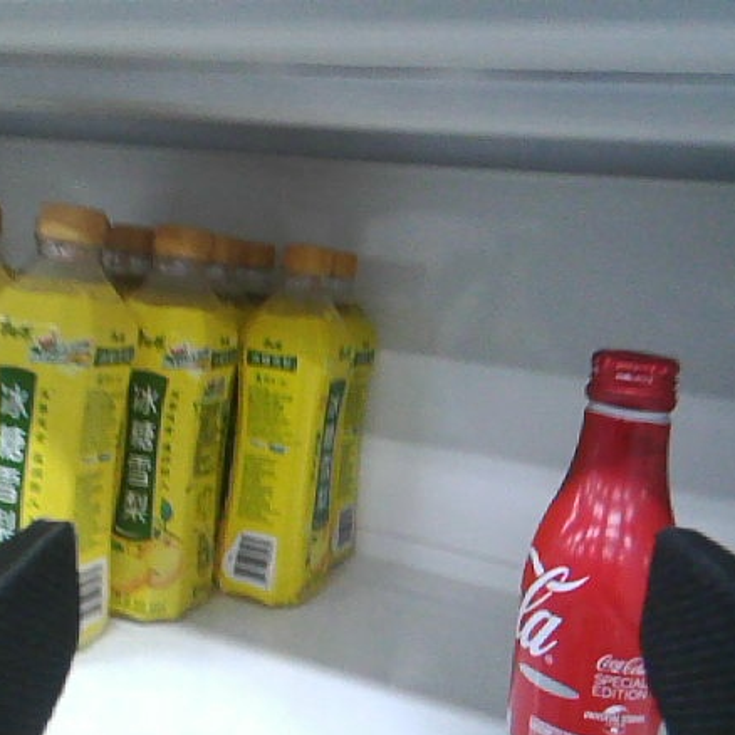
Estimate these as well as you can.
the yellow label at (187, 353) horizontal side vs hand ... left
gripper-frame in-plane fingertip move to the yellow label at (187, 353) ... 0.094 meters left, then 0.075 meters down
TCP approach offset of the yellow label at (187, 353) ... 0.311 meters
